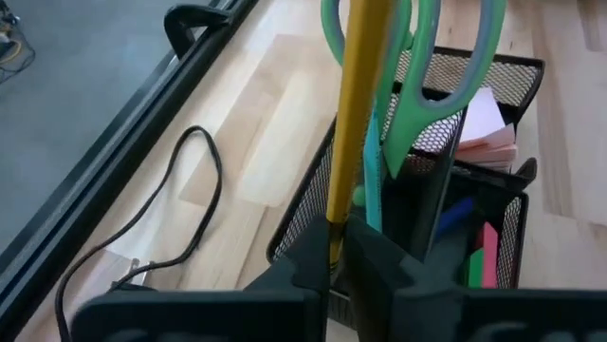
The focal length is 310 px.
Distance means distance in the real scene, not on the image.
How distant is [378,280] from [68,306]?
0.302 meters

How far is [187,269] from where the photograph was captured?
10.13 inches

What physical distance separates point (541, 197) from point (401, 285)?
0.910ft

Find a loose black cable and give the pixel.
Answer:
[219, 178]

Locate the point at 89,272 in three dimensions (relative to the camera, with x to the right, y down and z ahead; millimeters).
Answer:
(-193, 87, 270)

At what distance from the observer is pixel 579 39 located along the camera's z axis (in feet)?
1.176

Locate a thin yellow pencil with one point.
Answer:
(351, 113)

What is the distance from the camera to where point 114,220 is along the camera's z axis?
0.295 metres

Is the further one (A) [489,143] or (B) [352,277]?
(A) [489,143]

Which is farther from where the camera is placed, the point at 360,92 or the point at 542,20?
the point at 542,20

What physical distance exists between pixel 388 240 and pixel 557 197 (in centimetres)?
26.7

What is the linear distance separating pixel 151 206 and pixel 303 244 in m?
0.268

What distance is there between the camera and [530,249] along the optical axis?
243 mm

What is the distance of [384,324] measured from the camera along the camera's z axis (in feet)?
0.191

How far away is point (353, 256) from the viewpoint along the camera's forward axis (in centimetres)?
8.0

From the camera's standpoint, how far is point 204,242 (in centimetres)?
26.9

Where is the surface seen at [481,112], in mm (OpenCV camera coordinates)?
(134, -47, 233)

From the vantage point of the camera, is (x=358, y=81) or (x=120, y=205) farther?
(x=120, y=205)

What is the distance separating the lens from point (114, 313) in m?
0.036
